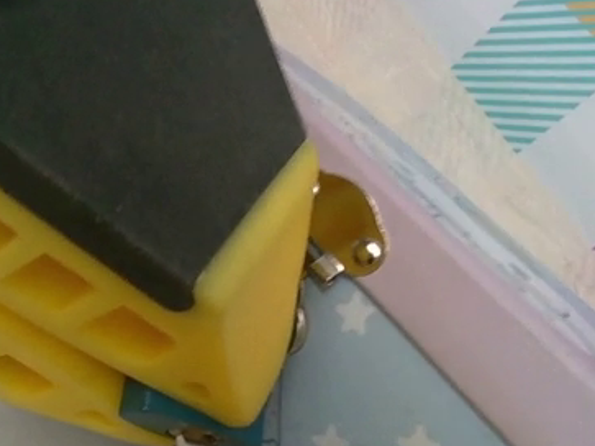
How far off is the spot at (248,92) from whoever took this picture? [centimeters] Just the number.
8.1
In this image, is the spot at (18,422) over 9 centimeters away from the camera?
yes
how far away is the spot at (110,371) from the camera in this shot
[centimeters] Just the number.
8.6
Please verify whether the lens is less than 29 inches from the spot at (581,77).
yes
